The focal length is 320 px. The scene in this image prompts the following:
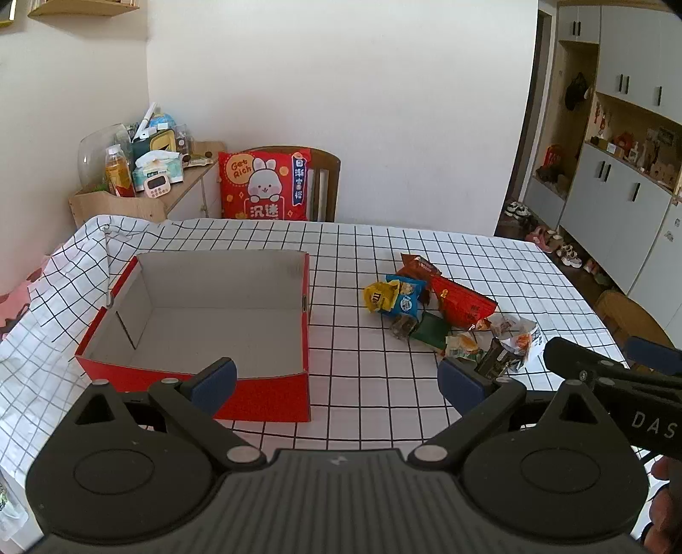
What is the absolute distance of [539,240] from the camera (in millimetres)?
2250

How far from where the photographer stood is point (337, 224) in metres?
0.74

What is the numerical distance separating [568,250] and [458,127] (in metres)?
1.69

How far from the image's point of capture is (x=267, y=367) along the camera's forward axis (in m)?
0.41

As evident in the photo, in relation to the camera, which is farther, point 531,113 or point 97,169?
point 531,113

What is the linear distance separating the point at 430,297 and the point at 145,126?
111.3 centimetres

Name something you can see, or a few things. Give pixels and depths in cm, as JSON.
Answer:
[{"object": "long red packet", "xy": [463, 304], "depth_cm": 44.9}, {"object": "open red cardboard box", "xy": [273, 396], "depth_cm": 31.5}, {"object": "yellow packet", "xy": [380, 296], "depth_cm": 48.2}, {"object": "blue packet", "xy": [405, 298], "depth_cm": 49.0}, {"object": "cluttered side cabinet", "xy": [141, 171], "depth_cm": 78.6}, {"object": "red rabbit cushion", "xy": [267, 186], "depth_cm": 113.1}]

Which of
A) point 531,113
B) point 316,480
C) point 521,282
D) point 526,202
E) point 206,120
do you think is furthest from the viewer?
point 526,202

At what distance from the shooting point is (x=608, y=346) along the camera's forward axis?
18.01 inches

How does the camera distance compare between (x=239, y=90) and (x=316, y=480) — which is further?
(x=239, y=90)

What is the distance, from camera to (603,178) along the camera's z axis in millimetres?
1646

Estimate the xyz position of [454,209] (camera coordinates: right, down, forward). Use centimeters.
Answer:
(53.7, -34.7, 138.6)

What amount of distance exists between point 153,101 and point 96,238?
0.82 m

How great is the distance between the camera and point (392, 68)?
100.5cm

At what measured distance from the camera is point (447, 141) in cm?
118.7

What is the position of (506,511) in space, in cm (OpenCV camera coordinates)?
(2.9, 3.9, 3.9)

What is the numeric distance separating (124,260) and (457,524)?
0.74m

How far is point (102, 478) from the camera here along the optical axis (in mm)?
41
